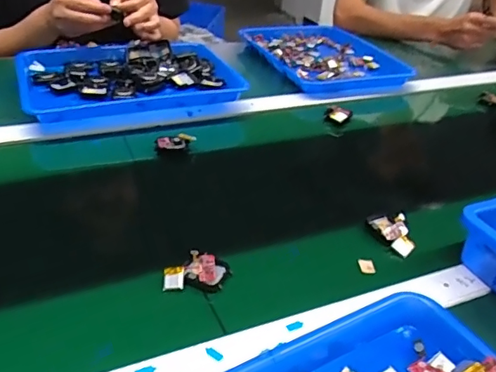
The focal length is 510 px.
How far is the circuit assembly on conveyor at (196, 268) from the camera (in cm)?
49.1
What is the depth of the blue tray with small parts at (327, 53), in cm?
102.2
